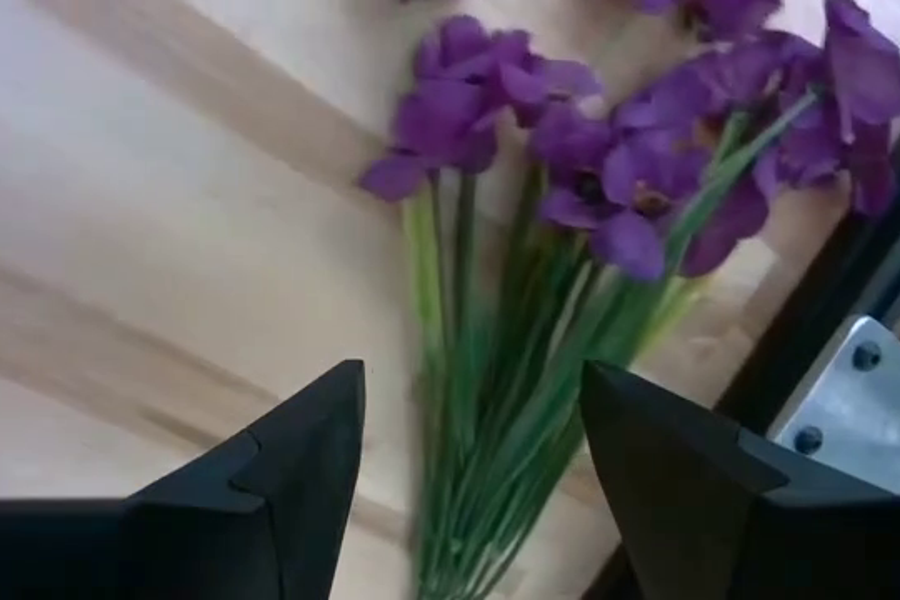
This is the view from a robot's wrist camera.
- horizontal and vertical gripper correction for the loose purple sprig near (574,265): Right: 2.7 centimetres, up: 1.2 centimetres.
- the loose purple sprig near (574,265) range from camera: 14.6 centimetres.
